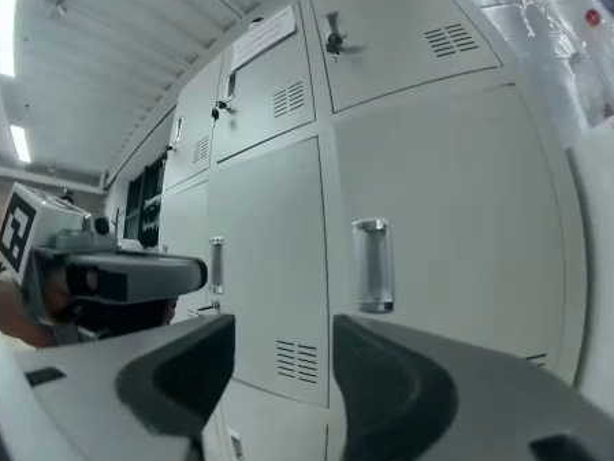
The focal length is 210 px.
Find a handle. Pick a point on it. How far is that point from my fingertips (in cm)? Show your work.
Where the fingertips would meet: pixel (267, 311), depth: about 10.7 cm
Handle: pixel (372, 266), depth: about 22.7 cm
Ahead = object depth - fingertip depth = 22.7 - 10.7 = 12.0 cm
Right of the fingertips: about 11.6 cm
Down from the fingertips: about 0.8 cm
Total distance = sqrt(ahead^2 + right^2 + down^2) = sqrt(12.0^2 + 11.6^2 + 0.8^2) = 16.7 cm
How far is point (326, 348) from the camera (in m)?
0.250
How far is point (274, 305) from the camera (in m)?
0.308
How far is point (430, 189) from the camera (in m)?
0.205
